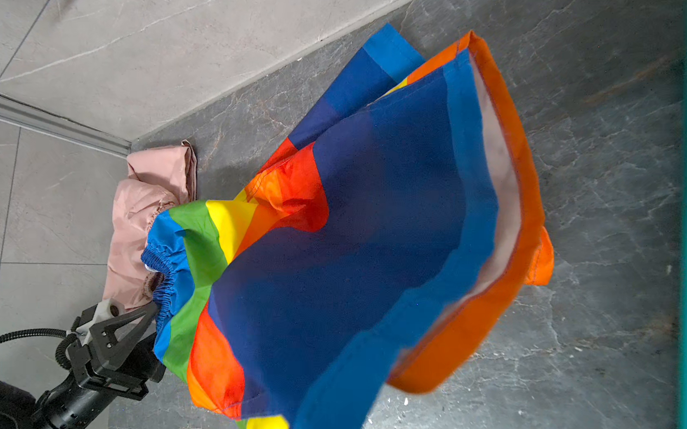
I'd like to know the distance between the surface at (322, 222) and the surface at (107, 338). [inches] Reply in plain English. Straight line: 12.6in.
Is it the surface at (107, 338) or the surface at (262, 54) that's closer to the camera? Reply in plain English. That would be the surface at (107, 338).
Tell me if the surface at (26, 91) is beyond 10in from the camera. yes
How far does the camera sit from the surface at (6, 244) (inches)? Reply in plain English. Around 19.7in.
Less than 4in from the camera: is that where the surface at (613, 381) is? no
From the viewpoint of this shot, is the surface at (115, 409) under 40in away? yes
what is distance between the surface at (115, 409) and the surface at (613, 381)
[inches] Reply in plain English. Approximately 31.2in.
